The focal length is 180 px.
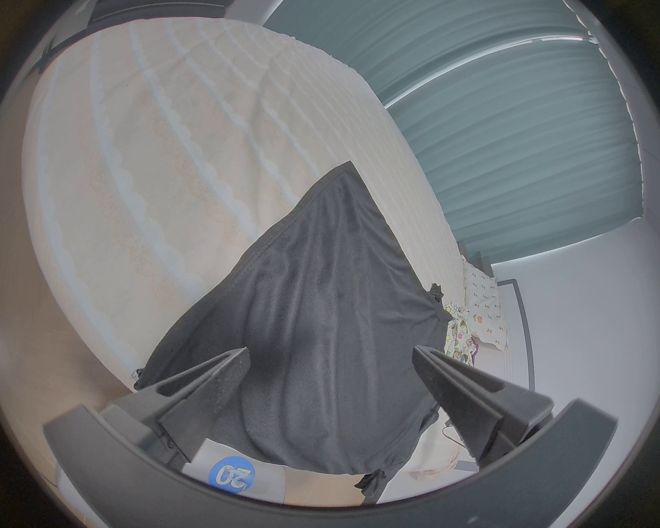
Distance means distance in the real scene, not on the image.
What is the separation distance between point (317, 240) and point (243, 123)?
18.6cm

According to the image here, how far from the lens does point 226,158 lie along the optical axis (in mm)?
160

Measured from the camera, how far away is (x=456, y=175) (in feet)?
3.909

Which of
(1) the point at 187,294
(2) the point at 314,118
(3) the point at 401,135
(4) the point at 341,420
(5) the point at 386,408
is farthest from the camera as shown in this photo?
(3) the point at 401,135

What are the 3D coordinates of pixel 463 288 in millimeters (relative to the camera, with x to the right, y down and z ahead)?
(962, 178, 1090)

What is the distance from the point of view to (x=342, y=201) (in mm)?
274

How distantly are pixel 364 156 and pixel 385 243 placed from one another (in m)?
0.235

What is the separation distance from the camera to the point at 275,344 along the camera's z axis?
15.2cm

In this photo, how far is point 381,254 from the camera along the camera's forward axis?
32.2cm

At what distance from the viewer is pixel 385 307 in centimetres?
29.9

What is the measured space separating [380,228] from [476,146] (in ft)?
4.825

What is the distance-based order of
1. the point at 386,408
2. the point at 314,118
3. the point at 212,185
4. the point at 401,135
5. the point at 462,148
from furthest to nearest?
1. the point at 462,148
2. the point at 401,135
3. the point at 314,118
4. the point at 386,408
5. the point at 212,185

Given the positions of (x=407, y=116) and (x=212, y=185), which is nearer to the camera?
(x=212, y=185)

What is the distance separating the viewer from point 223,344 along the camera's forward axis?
0.403 ft

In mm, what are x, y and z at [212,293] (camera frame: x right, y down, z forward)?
(-96, 24, 130)

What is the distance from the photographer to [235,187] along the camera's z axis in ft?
0.534

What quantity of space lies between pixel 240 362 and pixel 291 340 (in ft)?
0.269

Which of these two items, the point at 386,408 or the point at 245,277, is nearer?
the point at 245,277

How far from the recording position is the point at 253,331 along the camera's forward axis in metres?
0.142

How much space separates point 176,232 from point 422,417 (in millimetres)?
566

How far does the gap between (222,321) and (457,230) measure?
195.3 centimetres

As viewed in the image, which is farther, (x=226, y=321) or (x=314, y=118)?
(x=314, y=118)

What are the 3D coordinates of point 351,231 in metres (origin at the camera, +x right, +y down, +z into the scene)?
(0.033, -0.049, 0.269)
